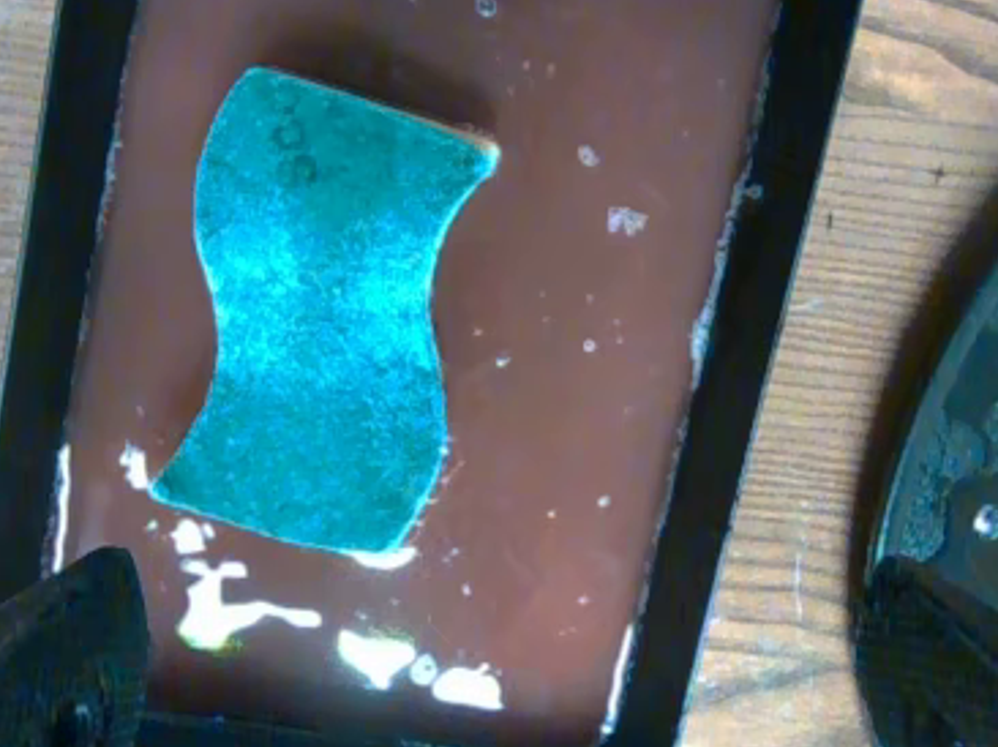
Input: If we only count the gripper's forward direction, how far is the teal sponge from the fingertips? No need to be exact.
Output: 12cm
Input: What direction, left or right, puts the gripper in line with the teal sponge?
Output: left
